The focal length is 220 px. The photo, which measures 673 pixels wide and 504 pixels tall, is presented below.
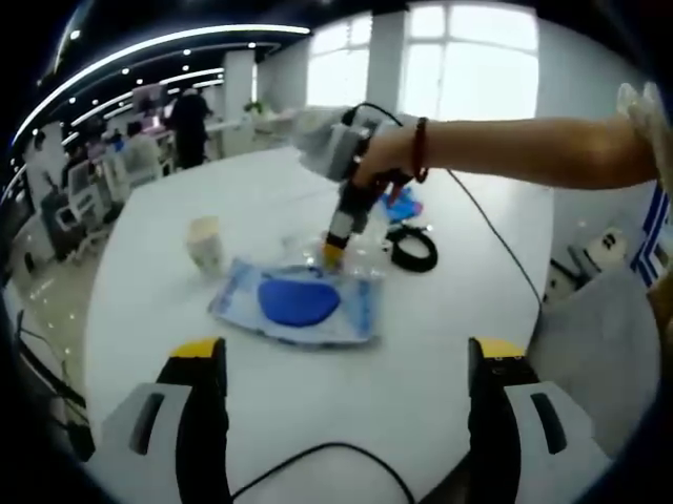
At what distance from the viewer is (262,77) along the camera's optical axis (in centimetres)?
455.8

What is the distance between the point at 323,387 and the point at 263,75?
691.0 cm

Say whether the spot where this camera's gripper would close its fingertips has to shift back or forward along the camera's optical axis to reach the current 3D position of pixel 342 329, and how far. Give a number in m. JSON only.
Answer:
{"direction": "forward", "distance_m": 0.121}

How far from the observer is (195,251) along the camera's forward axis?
0.260 meters

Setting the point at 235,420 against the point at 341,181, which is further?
the point at 341,181

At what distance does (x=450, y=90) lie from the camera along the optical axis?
1903 millimetres

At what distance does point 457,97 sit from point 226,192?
2.585 metres

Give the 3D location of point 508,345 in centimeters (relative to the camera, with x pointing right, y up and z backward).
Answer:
(7.9, -4.9, -8.0)

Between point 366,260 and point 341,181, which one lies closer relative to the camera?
point 341,181

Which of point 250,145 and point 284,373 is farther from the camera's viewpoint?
point 250,145

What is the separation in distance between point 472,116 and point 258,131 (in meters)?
2.819

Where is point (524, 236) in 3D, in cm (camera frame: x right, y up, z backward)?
(49.9, 2.6, -48.0)

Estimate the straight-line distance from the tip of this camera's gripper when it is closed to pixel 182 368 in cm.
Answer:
9.0

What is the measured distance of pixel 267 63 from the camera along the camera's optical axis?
4.280m

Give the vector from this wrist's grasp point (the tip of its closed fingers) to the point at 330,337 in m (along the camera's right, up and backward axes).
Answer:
(-0.015, -0.051, -0.108)

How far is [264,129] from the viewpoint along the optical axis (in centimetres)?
278.7

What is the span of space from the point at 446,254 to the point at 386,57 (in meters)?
3.206

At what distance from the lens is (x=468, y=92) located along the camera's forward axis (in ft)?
5.766

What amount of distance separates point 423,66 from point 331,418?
315.4cm

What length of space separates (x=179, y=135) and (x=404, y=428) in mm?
2831

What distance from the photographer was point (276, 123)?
2.783 metres

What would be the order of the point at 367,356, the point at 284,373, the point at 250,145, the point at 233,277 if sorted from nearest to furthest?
the point at 284,373 → the point at 367,356 → the point at 233,277 → the point at 250,145

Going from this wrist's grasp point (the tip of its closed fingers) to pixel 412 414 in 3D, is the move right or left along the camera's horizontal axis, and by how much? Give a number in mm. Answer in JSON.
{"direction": "right", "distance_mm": 70}

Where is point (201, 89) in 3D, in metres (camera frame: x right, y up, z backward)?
(-3.572, 3.855, -3.606)

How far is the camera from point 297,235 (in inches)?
16.05

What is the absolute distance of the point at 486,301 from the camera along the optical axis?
0.973 ft

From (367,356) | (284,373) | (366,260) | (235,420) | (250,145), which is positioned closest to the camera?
(235,420)
